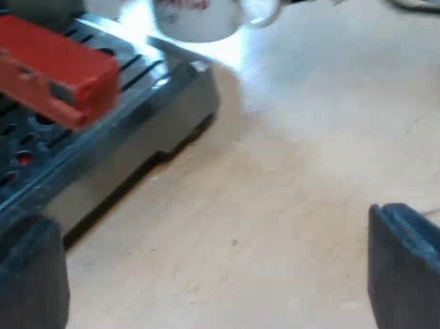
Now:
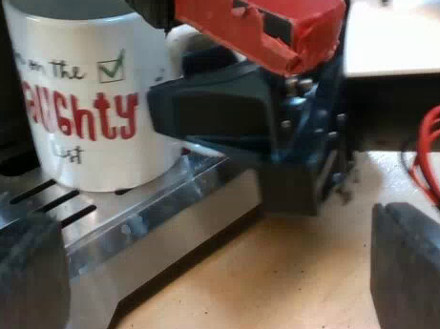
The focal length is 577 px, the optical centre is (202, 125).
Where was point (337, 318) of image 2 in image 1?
[180, 288]
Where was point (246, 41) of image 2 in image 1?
[37, 100]
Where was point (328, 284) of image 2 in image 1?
[172, 258]
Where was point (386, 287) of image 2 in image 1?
on the gripper
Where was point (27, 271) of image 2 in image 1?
on the gripper
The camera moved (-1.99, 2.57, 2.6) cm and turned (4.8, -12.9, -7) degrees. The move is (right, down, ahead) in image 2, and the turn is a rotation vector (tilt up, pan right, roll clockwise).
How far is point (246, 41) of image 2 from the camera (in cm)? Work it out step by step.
Same point in image 1: (37, 100)
Lens distortion: small
With the camera's turn undone = (37, 100) rotated by (-4.8, 12.9, 7) degrees = (172, 137)
Disparity in y = 137 - 41 = 96 px
Pixels from centre = 137 - 125 = 12 px
Depth = (focal length * move down - pixels from centre * move ahead) / disparity = (577 * 2.57 - 12 * 2.6) / 96 = (1482.89 - 31.2) / 96 = 1451.69 / 96 = 15.1 cm
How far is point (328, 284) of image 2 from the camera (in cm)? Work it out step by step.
Same point in image 1: (172, 258)
Lens distortion: small
With the camera's turn undone = (172, 258) rotated by (-4.8, 12.9, 7) degrees = (284, 315)
Disparity in x = 284 - 328 = -44 px
Pixels from centre = 284 - 202 = 82 px
Depth = (focal length * move right - pixels from centre * move ahead) / disparity = (577 * (-1.99) - 82 * 2.6) / (-44) = (-1148.23 - 213.2) / (-44) = -1361.43 / (-44) = 30.9 cm
